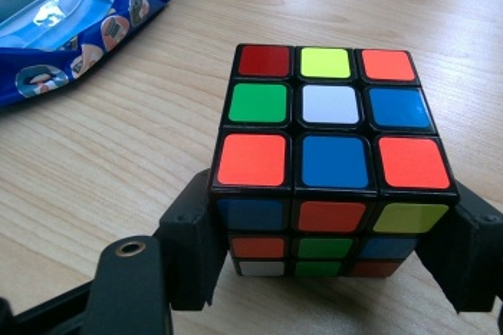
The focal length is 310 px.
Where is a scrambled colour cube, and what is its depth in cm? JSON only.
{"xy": [332, 109], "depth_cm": 7.6}
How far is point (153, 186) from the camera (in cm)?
13.1
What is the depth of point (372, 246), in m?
0.082
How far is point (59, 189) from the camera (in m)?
0.128
